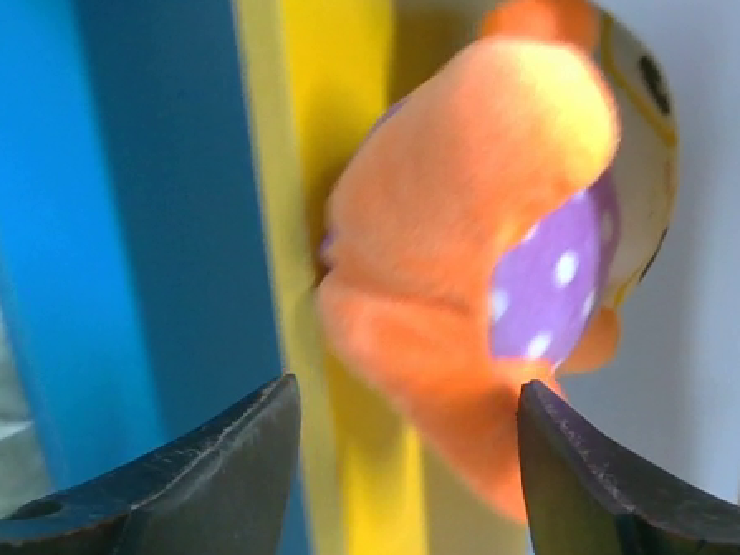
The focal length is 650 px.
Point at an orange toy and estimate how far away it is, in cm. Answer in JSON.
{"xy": [509, 131], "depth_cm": 12.4}
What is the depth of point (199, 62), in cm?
29.6
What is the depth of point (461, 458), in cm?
15.8
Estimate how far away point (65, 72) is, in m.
0.24
